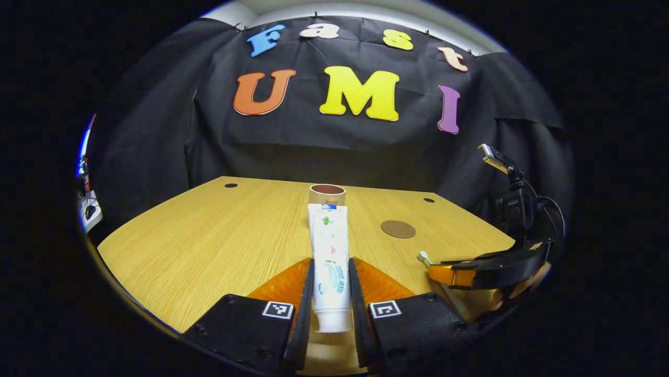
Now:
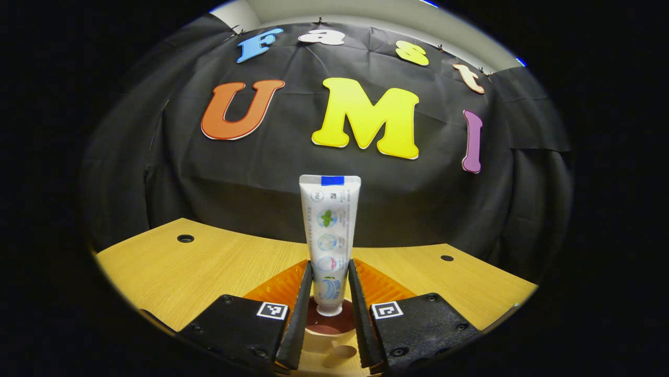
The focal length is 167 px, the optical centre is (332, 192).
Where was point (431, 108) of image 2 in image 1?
[412, 84]
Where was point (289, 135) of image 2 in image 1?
[303, 108]
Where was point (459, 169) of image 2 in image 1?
[435, 129]
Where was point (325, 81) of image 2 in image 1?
[326, 69]
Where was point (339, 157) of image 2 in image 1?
[340, 121]
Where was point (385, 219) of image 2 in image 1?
[375, 164]
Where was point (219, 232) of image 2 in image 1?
[255, 179]
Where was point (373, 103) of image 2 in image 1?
[362, 83]
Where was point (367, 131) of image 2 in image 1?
[358, 103]
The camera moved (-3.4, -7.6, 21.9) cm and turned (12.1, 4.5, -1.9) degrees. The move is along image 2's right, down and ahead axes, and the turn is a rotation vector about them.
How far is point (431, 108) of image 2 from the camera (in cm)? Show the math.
Match in image 1: (412, 84)
Lens distortion: too large to triangulate
Estimated depth ≈ 46.2 cm
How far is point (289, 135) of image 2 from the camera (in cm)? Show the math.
Match in image 1: (303, 108)
Lens distortion: too large to triangulate
Estimated depth ≈ 44.2 cm
